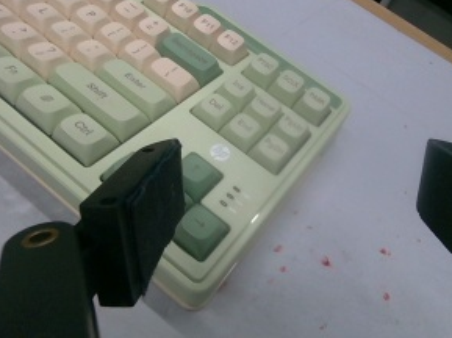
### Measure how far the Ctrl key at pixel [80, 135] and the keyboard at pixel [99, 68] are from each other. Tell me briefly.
That's roughly 46 mm.

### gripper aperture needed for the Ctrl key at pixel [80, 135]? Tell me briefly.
Best guess: 21 mm.

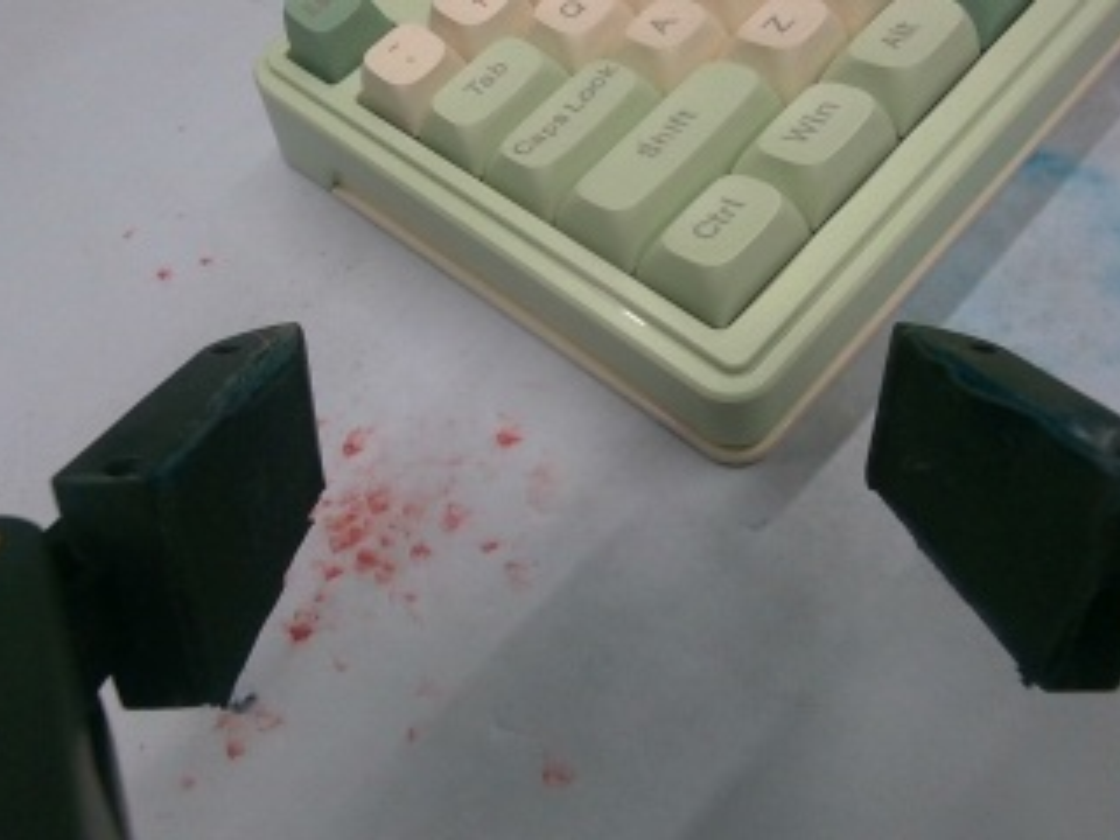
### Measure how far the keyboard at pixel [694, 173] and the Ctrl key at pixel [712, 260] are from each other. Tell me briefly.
That's roughly 20 mm.

